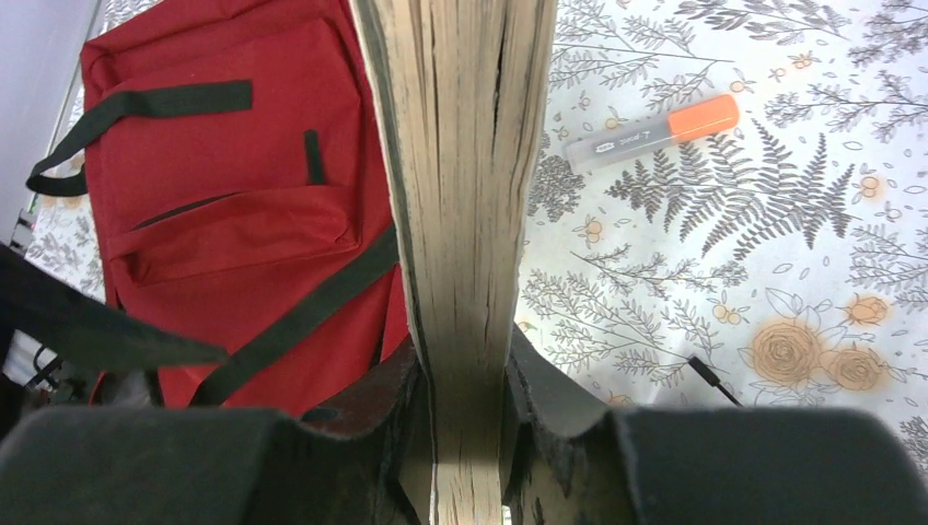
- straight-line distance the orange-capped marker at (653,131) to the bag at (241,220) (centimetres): 32
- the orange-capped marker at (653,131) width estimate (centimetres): 3
